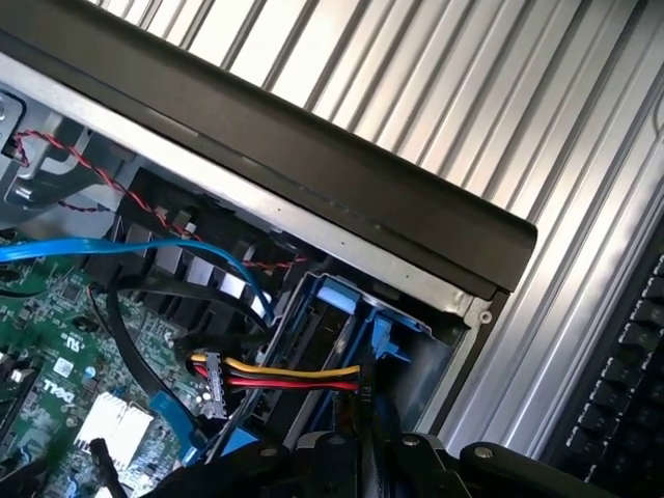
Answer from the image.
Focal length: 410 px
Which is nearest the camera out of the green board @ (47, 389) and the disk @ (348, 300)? the disk
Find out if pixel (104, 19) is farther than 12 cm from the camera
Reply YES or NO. YES
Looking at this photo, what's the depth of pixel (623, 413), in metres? 0.285 m
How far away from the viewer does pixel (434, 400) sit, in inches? 6.2 in
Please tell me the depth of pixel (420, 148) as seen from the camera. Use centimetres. 33.1 cm
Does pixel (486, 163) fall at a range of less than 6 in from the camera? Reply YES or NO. NO
